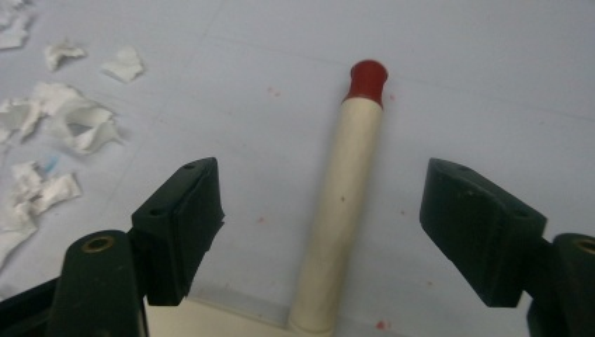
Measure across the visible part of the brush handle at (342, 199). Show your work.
Actual size ≈ 2.1 cm
Endpoints: (320, 194), (363, 204)
Apparent size = √((363 − 320)² + (204 − 194)²) = 44 px
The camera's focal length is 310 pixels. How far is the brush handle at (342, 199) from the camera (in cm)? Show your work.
Depth = focal length × actual size ÷ apparent size = 310 × 2.1 ÷ 44 = 14.8 cm
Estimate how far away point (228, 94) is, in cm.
19.1
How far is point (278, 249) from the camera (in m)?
0.154
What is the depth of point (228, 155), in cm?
17.5
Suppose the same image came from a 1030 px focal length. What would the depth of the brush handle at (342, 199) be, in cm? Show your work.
Depth = focal length × actual size ÷ apparent size = 1030 × 2.1 ÷ 44 = 49.2 cm
